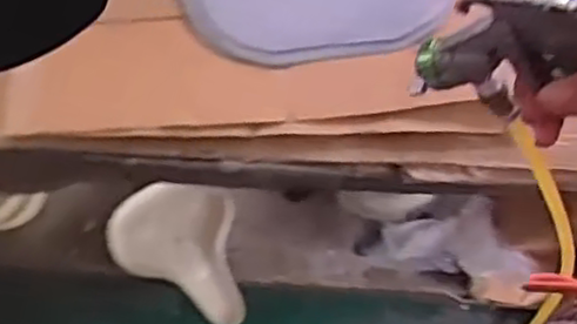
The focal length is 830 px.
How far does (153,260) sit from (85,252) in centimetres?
11.1

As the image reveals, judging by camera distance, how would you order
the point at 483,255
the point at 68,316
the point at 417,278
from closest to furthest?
the point at 483,255 → the point at 417,278 → the point at 68,316

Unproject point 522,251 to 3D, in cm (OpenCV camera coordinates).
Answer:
(32.8, 12.6, 114.9)

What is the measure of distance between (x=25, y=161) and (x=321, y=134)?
28.3cm

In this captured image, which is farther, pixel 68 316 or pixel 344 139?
pixel 68 316

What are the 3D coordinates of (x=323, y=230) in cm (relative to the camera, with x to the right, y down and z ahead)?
(5.7, 11.1, 133.9)

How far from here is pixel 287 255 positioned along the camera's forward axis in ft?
4.339

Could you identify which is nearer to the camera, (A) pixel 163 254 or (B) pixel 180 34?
(B) pixel 180 34

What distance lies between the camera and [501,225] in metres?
1.162

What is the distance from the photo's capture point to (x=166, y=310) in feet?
4.911

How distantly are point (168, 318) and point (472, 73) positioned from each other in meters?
1.128

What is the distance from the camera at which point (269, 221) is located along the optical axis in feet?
4.393

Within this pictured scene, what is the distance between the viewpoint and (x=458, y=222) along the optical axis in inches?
45.86

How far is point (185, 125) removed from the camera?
0.775 metres

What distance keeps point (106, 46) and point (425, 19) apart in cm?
30.5

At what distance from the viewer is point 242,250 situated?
1.324 metres

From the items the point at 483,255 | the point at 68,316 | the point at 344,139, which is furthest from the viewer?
the point at 68,316

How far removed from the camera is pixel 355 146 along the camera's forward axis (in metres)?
0.763

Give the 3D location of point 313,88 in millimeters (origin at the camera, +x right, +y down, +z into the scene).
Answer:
(23, -69, 777)

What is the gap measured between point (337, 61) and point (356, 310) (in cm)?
75.2

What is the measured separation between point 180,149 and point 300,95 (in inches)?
4.85

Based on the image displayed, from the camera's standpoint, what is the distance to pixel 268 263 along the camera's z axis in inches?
51.81

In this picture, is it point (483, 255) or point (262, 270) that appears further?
point (262, 270)
